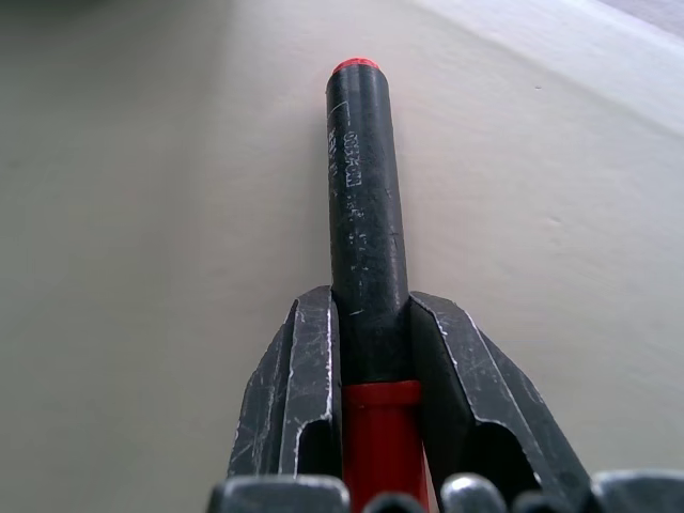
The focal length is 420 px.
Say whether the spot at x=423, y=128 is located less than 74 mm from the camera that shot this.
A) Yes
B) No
B
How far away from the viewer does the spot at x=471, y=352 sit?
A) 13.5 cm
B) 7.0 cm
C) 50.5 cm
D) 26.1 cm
B
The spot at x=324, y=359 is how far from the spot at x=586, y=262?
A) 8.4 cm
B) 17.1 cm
A
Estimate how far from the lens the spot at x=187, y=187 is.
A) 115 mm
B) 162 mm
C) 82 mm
A
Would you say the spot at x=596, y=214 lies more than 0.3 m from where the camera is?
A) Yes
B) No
B
